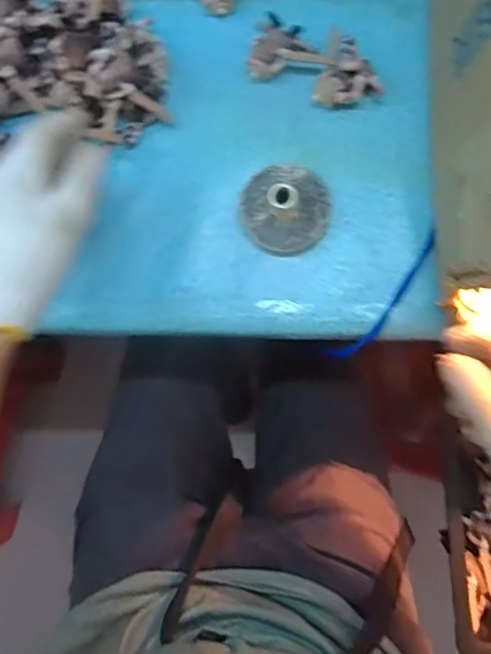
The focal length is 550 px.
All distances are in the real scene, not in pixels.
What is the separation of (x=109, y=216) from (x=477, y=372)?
326 millimetres

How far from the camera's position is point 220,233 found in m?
0.48

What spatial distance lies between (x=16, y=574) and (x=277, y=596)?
2.692 ft

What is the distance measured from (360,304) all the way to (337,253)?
0.156 feet

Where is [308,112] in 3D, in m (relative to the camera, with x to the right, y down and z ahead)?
(0.059, -0.199, 0.480)

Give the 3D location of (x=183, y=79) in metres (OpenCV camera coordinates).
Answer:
(-0.060, -0.236, 0.494)

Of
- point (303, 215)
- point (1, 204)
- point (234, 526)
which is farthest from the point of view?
point (234, 526)

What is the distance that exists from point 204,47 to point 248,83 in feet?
0.19

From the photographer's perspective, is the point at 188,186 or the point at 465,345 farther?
the point at 188,186

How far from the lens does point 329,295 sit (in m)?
0.47

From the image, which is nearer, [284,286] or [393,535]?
[284,286]

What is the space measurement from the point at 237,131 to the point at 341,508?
38.0 centimetres

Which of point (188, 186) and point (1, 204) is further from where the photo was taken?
point (188, 186)

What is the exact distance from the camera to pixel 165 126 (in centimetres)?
49.5

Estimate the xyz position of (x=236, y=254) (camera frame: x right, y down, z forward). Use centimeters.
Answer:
(-0.7, -6.6, 48.0)

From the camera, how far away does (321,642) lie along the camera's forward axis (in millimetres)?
498

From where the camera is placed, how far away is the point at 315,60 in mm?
469

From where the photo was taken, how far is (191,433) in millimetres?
652

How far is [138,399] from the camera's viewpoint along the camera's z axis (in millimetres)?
643

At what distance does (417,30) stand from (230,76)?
0.18 meters

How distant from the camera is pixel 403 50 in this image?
46.3 centimetres

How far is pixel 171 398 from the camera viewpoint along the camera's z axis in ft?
2.10

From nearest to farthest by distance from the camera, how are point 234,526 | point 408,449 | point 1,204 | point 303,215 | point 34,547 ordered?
point 1,204 → point 303,215 → point 234,526 → point 408,449 → point 34,547
